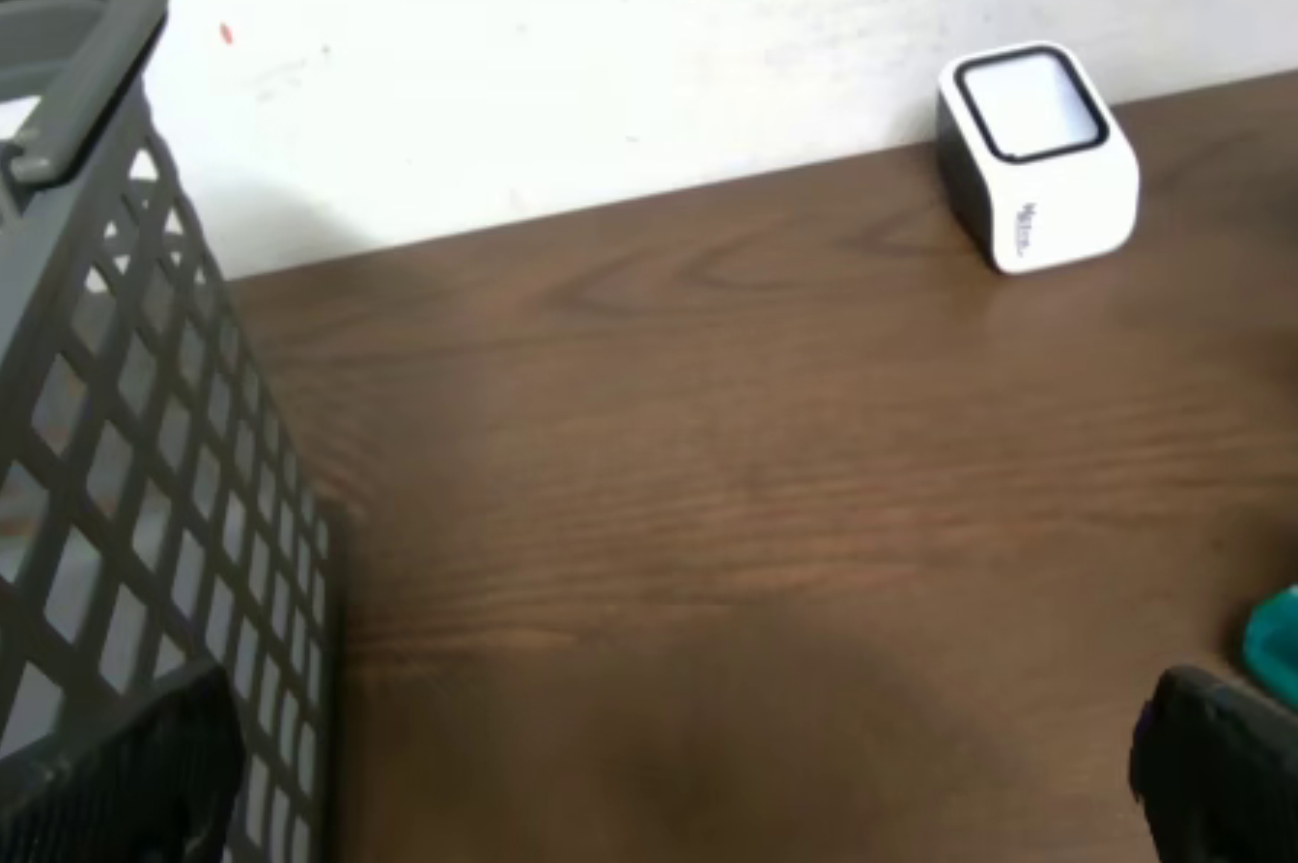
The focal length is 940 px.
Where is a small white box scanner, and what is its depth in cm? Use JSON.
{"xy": [1035, 157], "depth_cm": 53.3}
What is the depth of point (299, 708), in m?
0.35
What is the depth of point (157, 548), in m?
0.26
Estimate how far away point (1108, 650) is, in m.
0.39
